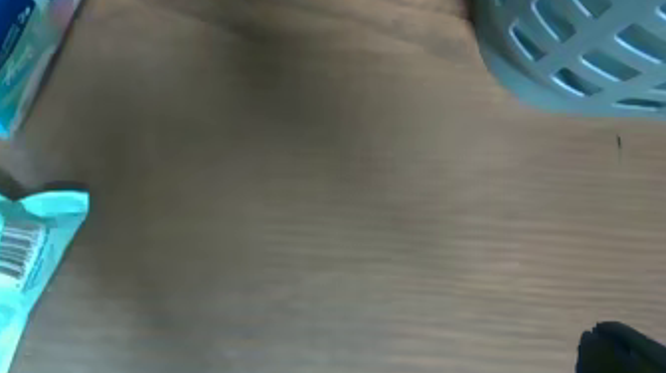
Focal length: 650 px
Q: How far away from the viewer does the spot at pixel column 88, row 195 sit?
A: 26.1cm or so.
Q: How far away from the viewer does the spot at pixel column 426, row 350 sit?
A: 28.1cm or so.
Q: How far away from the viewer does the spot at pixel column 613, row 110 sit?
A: 32.0cm or so.
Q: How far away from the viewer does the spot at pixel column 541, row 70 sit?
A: 27.0cm or so.
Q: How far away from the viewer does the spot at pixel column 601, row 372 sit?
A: 9.5cm or so.
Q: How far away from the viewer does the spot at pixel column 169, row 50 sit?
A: 28.2cm or so.
